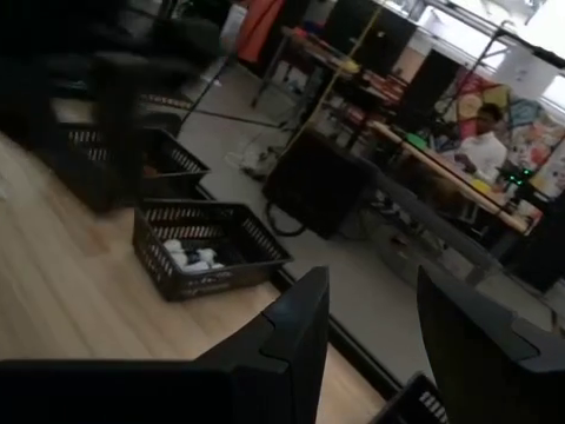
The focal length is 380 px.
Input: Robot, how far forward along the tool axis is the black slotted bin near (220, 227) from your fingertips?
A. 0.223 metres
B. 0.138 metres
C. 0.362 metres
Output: C
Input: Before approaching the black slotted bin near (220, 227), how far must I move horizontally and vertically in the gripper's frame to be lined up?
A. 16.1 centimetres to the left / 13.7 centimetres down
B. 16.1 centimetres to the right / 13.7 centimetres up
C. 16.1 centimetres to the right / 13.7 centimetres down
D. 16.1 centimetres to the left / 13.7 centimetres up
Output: A
